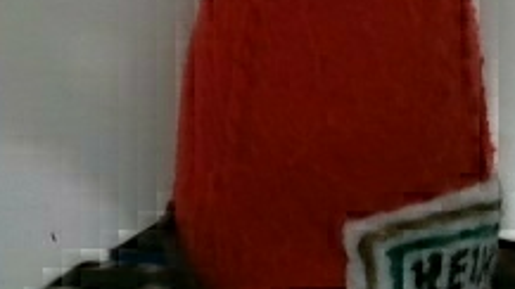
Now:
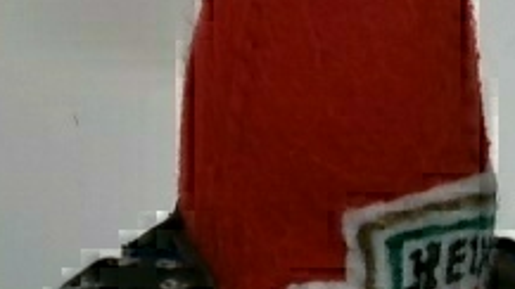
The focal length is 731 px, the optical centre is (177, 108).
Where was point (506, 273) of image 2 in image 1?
on the gripper
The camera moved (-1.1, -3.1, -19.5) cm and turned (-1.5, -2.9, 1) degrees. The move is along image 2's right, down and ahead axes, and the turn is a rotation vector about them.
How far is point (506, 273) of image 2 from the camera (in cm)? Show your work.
In image 1: it moves with the camera, so can't triangulate
Estimated depth ≈ 13.3 cm
